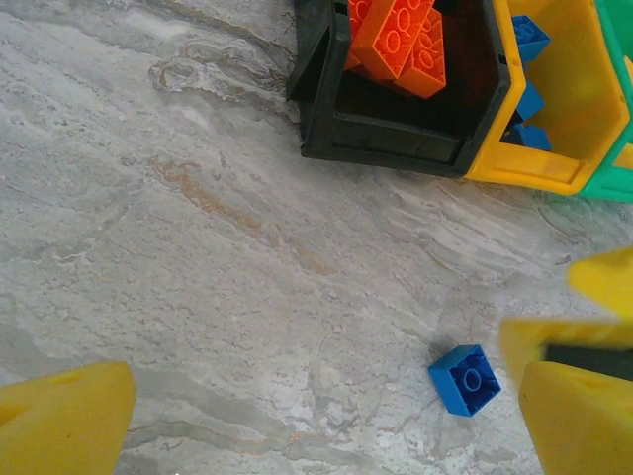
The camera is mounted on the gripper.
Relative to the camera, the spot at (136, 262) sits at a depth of 19.9 centimeters.
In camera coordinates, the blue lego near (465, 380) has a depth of 24.3 centimeters.
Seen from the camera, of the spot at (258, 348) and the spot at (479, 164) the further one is the spot at (479, 164).
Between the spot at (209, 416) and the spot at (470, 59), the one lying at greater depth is the spot at (470, 59).
